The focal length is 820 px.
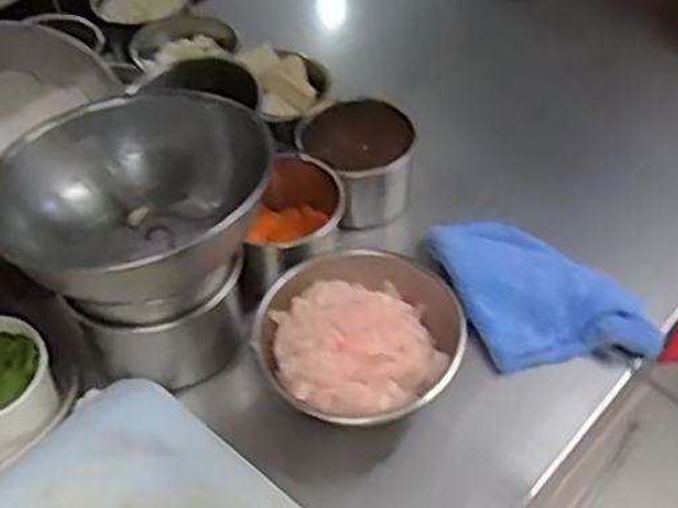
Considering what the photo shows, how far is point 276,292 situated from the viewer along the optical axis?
2.316ft

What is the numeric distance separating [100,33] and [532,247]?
21.18 inches

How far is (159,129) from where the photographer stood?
67.2 cm

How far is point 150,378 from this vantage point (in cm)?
72.5

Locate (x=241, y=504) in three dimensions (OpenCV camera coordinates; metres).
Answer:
(-0.075, 0.194, 0.636)

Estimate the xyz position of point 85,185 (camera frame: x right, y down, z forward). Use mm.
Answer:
(-207, -56, 673)

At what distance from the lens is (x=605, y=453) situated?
1.347m

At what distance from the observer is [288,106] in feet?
2.792

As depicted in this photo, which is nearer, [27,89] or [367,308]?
[367,308]

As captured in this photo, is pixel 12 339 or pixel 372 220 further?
pixel 372 220

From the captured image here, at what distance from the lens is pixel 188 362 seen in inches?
29.05

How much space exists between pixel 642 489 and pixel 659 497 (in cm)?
3.4

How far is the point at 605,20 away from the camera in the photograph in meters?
1.323

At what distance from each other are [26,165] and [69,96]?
0.212 meters

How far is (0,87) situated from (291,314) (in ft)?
1.220

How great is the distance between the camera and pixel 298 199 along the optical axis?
0.816 m

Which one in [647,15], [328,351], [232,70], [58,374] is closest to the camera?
[328,351]

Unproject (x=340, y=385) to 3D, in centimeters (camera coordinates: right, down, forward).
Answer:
(0.1, 10.1, 62.8)

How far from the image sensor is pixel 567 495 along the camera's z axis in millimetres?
1344

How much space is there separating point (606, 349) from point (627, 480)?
29.11 inches

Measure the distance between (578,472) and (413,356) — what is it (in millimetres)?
802

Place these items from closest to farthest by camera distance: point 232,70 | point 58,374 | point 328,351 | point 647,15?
point 328,351 < point 58,374 < point 232,70 < point 647,15

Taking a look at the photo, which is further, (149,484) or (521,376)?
(521,376)
